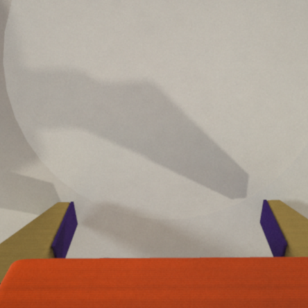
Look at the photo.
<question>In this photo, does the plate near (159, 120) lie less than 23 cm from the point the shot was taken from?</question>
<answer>Yes</answer>
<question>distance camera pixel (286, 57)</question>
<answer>11.6 cm</answer>
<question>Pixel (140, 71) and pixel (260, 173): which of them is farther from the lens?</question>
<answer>Pixel (260, 173)</answer>
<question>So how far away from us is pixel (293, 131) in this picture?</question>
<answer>13.0 cm</answer>
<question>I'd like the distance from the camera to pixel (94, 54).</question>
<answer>11.7 cm</answer>
